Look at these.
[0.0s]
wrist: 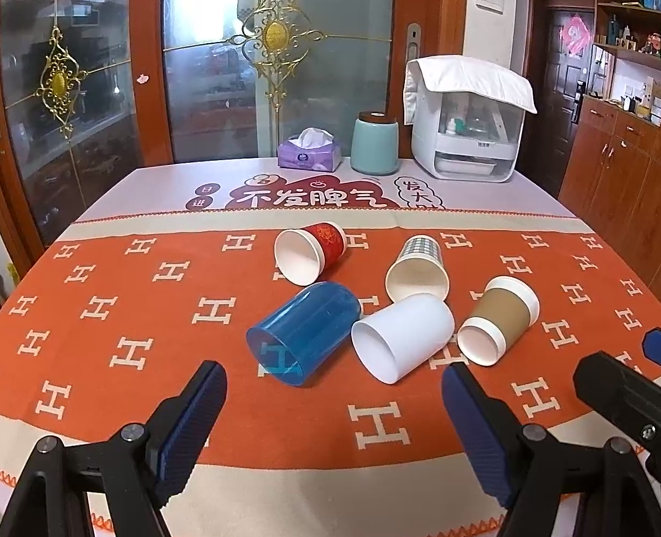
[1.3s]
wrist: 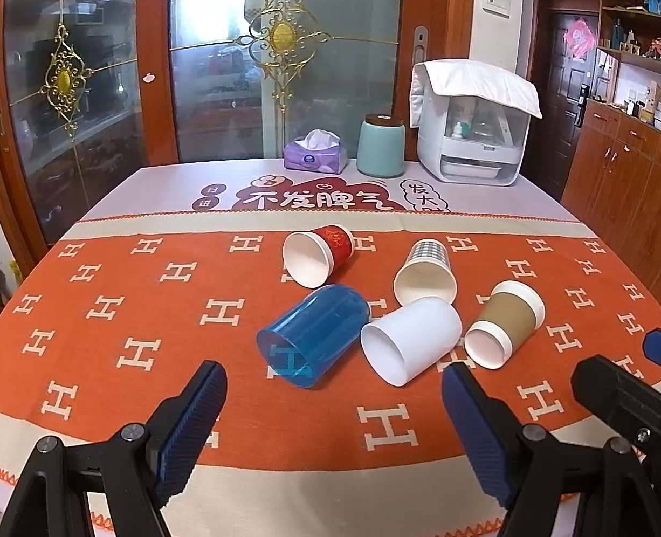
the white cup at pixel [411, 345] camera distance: 11.5 inches
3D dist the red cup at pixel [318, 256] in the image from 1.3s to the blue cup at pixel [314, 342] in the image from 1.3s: 5.8 inches
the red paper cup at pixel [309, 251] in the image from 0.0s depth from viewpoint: 16.1 inches
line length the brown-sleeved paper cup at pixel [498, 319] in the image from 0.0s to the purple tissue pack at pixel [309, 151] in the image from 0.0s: 23.4 inches
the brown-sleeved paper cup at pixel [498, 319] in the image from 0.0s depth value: 12.1 inches
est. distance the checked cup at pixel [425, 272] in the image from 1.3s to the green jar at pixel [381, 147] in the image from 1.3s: 17.7 inches
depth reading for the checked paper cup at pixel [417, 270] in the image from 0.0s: 14.7 inches
